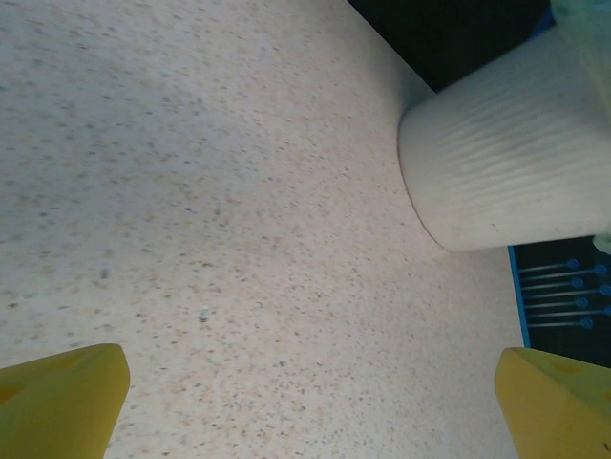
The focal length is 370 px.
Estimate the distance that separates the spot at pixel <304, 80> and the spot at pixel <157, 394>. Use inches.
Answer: 12
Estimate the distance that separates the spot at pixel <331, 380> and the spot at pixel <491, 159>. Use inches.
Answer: 11
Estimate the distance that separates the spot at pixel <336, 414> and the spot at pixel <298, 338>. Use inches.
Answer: 3
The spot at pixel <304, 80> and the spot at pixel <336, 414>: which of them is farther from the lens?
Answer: spot at pixel <304, 80>
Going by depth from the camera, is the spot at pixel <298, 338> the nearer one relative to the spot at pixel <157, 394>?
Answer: no
